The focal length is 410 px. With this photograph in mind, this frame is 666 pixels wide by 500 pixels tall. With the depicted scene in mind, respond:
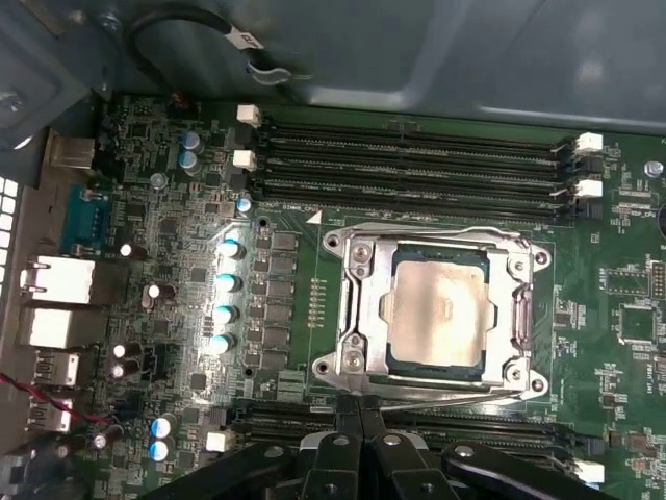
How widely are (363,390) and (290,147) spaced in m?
0.112

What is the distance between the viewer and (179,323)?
181 millimetres

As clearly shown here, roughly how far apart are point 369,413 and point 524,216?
0.111 metres

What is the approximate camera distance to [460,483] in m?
0.107

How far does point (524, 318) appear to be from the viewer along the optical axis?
17.7cm

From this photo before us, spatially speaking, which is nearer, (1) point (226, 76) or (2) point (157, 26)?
(2) point (157, 26)

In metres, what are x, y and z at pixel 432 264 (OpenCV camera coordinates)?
(0.044, 0.004, 0.177)

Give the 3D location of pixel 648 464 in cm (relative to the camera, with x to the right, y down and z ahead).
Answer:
(13.8, 9.1, 17.7)

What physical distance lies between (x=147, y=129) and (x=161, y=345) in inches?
3.89

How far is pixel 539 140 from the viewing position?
0.622 ft

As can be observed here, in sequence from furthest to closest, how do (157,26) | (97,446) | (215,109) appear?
(215,109) → (97,446) → (157,26)

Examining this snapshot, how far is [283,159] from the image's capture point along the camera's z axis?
188 millimetres

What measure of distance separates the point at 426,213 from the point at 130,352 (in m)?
0.141

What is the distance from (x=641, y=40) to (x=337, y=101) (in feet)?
0.377

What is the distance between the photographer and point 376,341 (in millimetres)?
175

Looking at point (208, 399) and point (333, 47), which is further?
point (208, 399)

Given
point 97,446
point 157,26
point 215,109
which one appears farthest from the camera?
point 215,109

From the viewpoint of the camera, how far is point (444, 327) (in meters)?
0.174

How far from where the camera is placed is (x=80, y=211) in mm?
177

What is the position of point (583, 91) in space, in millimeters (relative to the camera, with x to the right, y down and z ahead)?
(102, -66, 166)

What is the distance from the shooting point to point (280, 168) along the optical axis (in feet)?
0.608

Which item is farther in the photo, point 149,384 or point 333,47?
point 149,384

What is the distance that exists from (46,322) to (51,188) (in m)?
0.054
